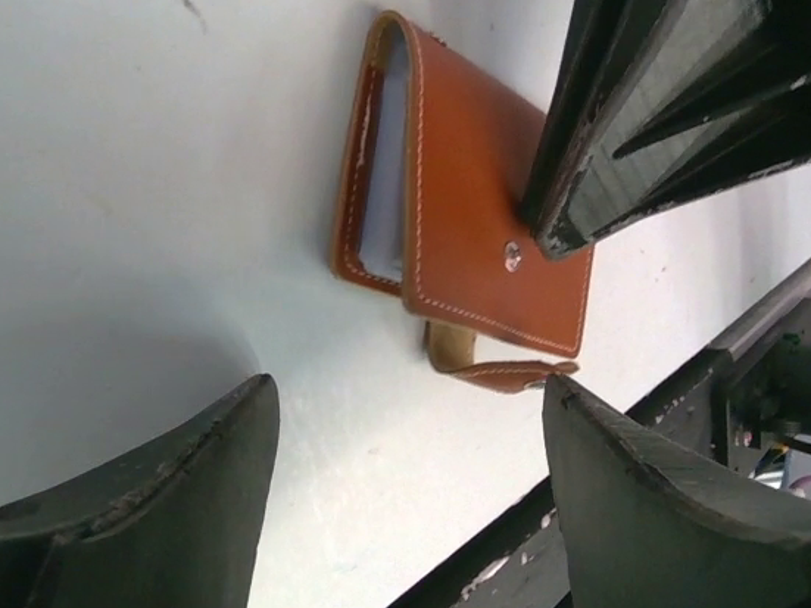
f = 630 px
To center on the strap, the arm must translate right.
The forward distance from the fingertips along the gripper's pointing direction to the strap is 2.8 cm.
